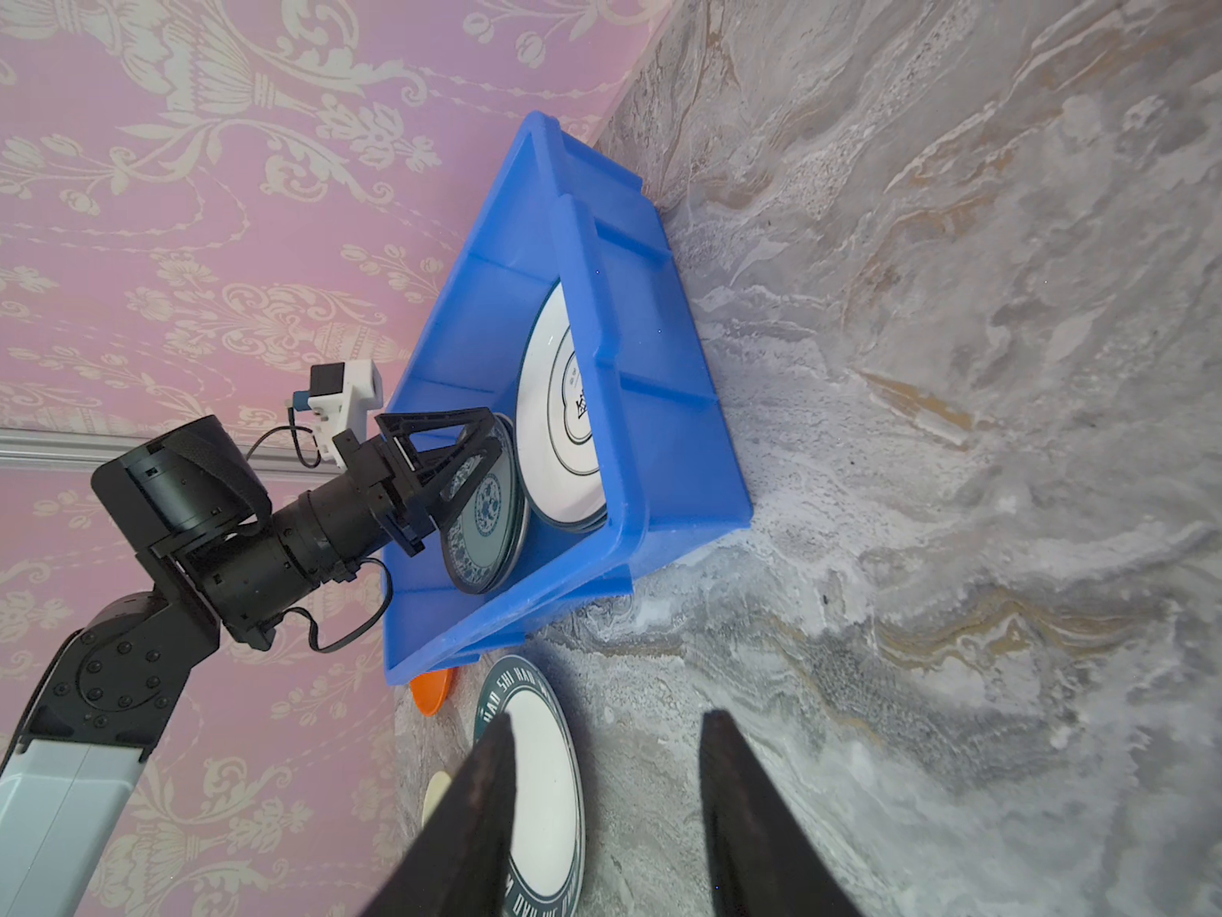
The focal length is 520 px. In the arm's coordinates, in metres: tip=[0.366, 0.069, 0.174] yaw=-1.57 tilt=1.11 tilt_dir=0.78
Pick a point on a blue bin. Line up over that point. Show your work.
Blue bin: at (567, 224)
Spot straight below the gripper: (964, 655)
Error right in the picture ≈ -0.105 m
Error up in the picture ≈ 0.181 m
Picture right, in the arm's axes = (cos(yaw), sin(yaw)) = (cos(-1.57), sin(-1.57)) = (0.001, -1.000)
Picture up, in the arm's axes = (-sin(yaw), cos(yaw)) = (1.000, 0.001)
Move = error right × picture right + error up × picture up = -0.105 × (0.001, -1.000) + 0.181 × (1.000, 0.001) = (0.181, 0.105) m
Target = tip + move = (0.366, 0.069) + (0.181, 0.105) = (0.547, 0.174) m
Length of the move = √(0.181² + 0.105²) = 0.209 m
Lined up to begin with (within 0.02 m)? 0.209 ≥ 0.02, so no
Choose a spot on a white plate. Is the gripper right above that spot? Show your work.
White plate: at (552, 418)
Spot straight below the gripper: (964, 655)
Error right in the picture ≈ -0.252 m
Error up in the picture ≈ 0.137 m
Picture right, in the arm's axes = (cos(yaw), sin(yaw)) = (cos(-1.57), sin(-1.57)) = (0.001, -1.000)
Picture up, in the arm's axes = (-sin(yaw), cos(yaw)) = (1.000, 0.001)
Move = error right × picture right + error up × picture up = -0.252 × (0.001, -1.000) + 0.137 × (1.000, 0.001) = (0.137, 0.252) m
Target = tip + move = (0.366, 0.069) + (0.137, 0.252) = (0.503, 0.321) m
Length of the move = √(0.137² + 0.252²) = 0.287 m
Lined up (within 0.02 m)? 0.287 ≥ 0.02, so no
